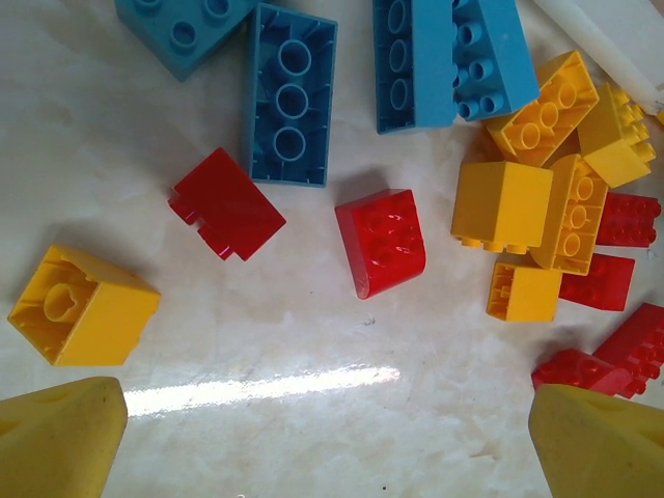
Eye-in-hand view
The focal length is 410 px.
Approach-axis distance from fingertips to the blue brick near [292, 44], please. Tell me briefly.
10 cm from the fingertips.
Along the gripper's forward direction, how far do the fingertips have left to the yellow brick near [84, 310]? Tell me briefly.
About 4 cm, forward only.
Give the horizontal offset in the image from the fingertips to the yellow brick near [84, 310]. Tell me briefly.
8 cm left.
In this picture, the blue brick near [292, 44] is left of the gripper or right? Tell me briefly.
Confirmed: left.
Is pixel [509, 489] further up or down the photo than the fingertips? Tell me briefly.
In the photo, pixel [509, 489] appears further down.
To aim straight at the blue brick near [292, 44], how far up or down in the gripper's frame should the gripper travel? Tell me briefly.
Approximately 8 cm up.
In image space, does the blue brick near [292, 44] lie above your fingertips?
Yes.
